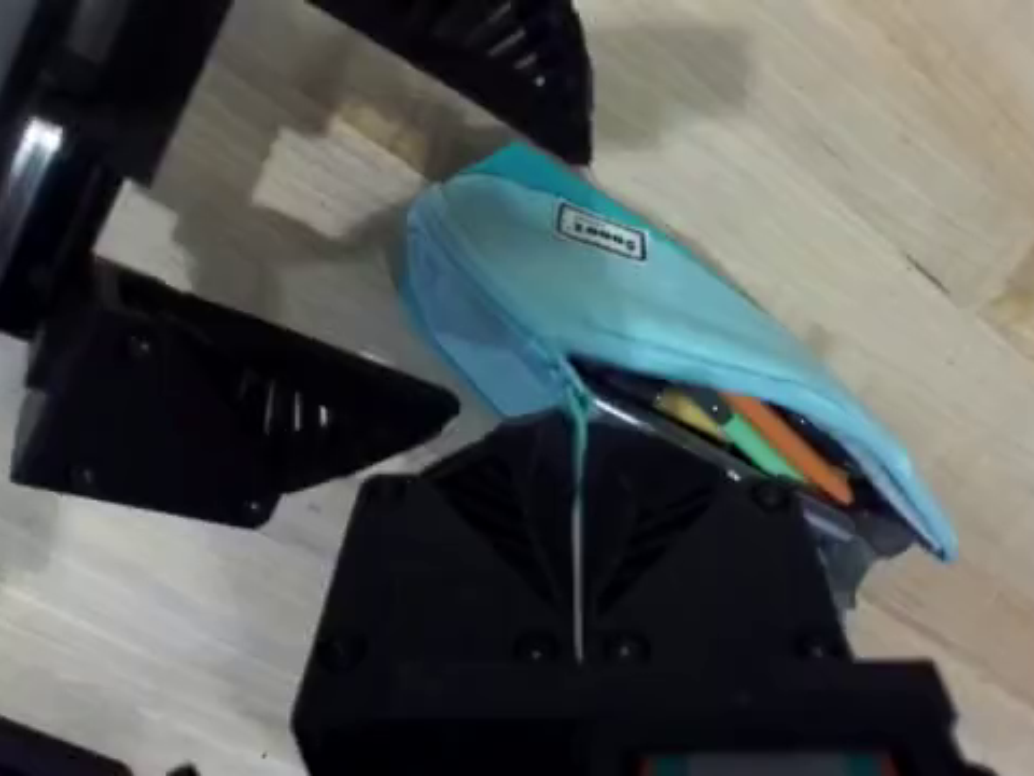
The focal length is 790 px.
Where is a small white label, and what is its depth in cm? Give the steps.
Position in the image: (584, 227)
Endpoints: (559, 218), (645, 247)
Span in the image = √((645 − 559)² + (247 − 218)²) = 91 px
Physical span ≈ 3.1 cm
Depth = focal length × physical span / span in the image = 790 × 3.1 / 91 = 26.9 cm
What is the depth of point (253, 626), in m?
0.336
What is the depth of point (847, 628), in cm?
38.7
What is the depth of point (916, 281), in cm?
33.9
